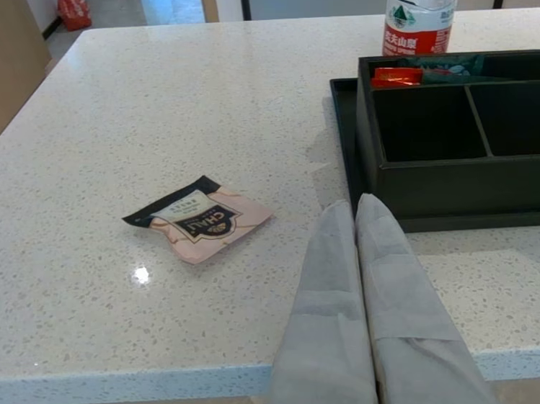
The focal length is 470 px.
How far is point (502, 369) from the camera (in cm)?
31.0
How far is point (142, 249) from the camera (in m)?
0.376
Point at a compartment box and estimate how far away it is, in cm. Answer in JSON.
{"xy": [478, 147], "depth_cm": 35.4}
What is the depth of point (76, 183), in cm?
43.7
